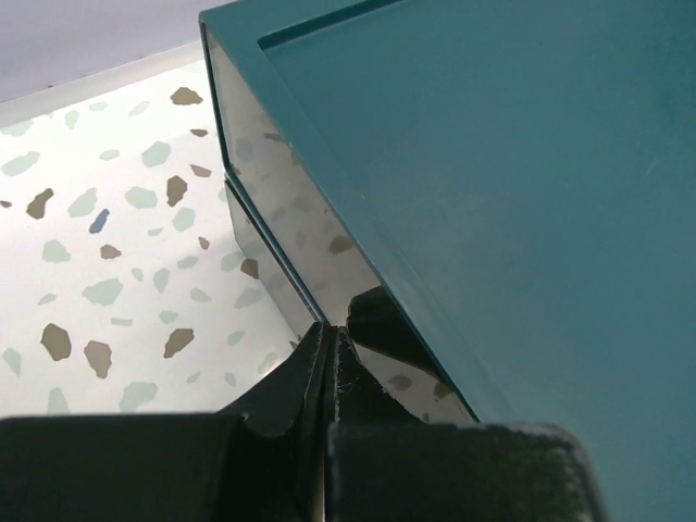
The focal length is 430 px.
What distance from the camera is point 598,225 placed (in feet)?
0.39

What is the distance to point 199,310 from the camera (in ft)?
0.79

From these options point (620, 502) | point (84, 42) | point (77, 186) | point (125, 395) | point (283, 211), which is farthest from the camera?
point (84, 42)

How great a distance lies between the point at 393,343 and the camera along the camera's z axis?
116mm

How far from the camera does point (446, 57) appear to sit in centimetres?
12.6

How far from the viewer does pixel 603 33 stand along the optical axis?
0.14 m

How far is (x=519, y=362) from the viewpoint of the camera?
103 mm

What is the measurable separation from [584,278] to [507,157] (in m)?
0.04

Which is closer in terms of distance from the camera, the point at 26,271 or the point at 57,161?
the point at 26,271

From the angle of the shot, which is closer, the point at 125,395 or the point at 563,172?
the point at 563,172

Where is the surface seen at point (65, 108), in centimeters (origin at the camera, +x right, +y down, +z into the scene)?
(-17.9, -9.7, 26.0)

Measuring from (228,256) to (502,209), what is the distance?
18.0cm

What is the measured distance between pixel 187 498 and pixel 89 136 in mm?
290

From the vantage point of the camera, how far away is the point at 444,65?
125 millimetres

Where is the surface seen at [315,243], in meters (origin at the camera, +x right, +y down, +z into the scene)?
(-0.012, -0.007, 0.131)

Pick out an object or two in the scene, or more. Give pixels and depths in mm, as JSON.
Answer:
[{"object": "teal box", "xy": [489, 184], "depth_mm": 116}]

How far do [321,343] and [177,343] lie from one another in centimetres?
14.3

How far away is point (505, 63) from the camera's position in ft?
0.42
